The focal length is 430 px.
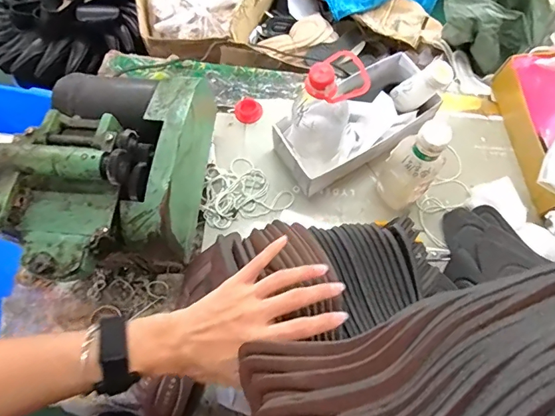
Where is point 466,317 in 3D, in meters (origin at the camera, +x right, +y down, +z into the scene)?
(0.111, 0.063, 0.258)

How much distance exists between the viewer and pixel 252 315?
39.4 centimetres

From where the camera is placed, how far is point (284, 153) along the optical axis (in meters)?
0.701

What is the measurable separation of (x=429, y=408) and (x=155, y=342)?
0.781 ft

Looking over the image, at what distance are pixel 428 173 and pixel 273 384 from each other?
0.383m

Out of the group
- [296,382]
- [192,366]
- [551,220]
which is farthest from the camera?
[551,220]

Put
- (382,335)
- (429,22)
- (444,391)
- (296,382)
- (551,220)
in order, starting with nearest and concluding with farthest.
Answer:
(444,391), (382,335), (296,382), (551,220), (429,22)

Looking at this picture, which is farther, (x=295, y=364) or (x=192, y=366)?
(x=192, y=366)

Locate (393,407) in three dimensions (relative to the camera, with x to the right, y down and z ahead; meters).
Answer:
(0.070, 0.118, 0.270)

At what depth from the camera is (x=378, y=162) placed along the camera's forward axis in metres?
0.778

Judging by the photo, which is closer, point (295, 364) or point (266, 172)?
point (295, 364)

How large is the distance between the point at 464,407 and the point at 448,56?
1.088 metres

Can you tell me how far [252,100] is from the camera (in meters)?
0.794

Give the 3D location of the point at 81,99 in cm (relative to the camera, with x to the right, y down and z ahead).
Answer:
(-27.5, -15.4, 59.8)

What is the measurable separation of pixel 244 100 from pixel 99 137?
341 mm

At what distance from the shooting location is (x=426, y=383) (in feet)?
0.855

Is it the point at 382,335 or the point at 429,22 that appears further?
the point at 429,22

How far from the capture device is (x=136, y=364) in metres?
0.381

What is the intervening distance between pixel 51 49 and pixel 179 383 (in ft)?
3.921

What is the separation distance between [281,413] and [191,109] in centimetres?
39.0

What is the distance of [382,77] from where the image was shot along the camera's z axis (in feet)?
2.505

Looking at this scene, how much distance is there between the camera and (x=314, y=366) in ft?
1.058

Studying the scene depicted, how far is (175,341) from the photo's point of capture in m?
0.395
